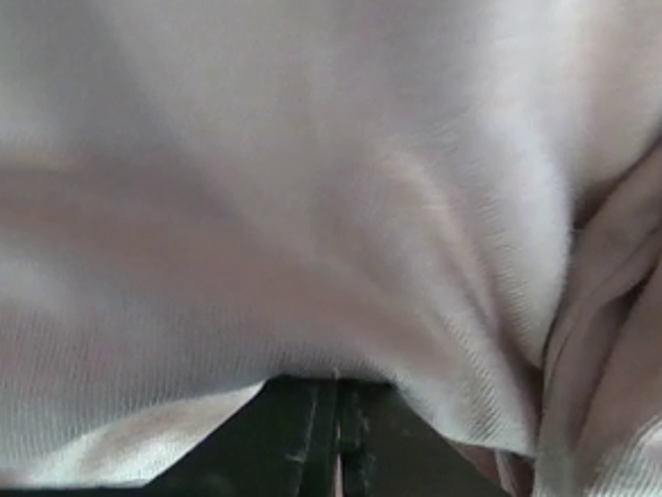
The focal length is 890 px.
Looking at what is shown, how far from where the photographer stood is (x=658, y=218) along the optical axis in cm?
11.7

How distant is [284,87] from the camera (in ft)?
0.335

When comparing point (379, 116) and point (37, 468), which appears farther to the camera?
point (37, 468)

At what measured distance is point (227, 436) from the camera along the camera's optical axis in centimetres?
9.5

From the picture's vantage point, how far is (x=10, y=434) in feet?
0.401

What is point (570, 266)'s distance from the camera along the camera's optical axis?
0.399 feet

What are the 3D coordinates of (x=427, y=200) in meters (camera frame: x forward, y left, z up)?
(0.112, -0.012, 0.006)

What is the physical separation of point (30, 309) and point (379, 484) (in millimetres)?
59

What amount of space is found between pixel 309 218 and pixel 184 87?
2.4 centimetres

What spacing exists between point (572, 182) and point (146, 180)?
0.055m

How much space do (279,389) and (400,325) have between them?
0.019m

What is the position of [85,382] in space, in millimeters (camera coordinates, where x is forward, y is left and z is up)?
(120, 33, -18)

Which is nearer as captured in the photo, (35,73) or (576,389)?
(35,73)

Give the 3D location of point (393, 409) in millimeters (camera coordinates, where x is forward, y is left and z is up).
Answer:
(105, -7, -19)

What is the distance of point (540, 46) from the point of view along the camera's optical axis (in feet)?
0.327

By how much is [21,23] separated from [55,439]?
5.8cm

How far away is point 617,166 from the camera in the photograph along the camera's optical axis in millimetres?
116

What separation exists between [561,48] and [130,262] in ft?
0.195

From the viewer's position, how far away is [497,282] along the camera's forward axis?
12.0 centimetres

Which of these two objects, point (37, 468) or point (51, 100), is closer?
point (51, 100)

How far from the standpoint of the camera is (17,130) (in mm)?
104
